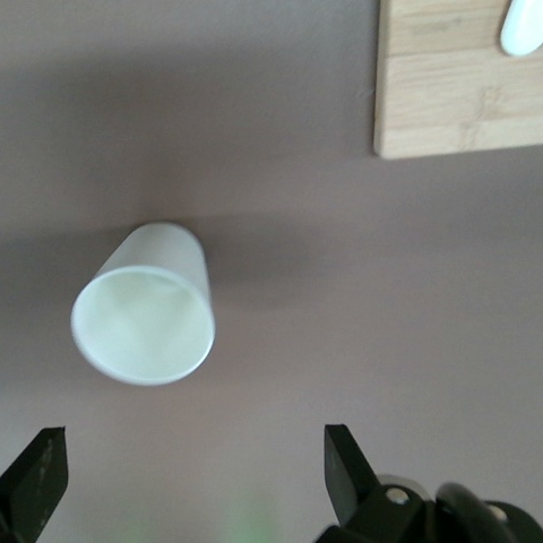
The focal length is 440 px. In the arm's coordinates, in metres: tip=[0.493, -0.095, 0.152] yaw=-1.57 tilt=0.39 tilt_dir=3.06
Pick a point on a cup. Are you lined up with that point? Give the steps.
Cup: at (143, 317)
Spot straight below the gripper: (206, 315)
Gap right in the image ≈ -0.045 m
Gap up in the image ≈ -0.033 m
Image right, in the arm's axes = (cos(yaw), sin(yaw)) = (cos(-1.57), sin(-1.57)) = (0.001, -1.000)
Image up, in the arm's axes = (-sin(yaw), cos(yaw)) = (1.000, 0.001)
Move = gap right × image right + gap up × image up = -0.045 × (0.001, -1.000) + (-0.033) × (1.000, 0.001) = (-0.033, 0.045) m
New position = tip + move = (0.493, -0.095) + (-0.033, 0.045) = (0.460, -0.050) m
Distance to move = √((-0.033)² + 0.045²) = 0.056 m
Lined up (within 0.02 m)? 0.056 ≥ 0.02, so no
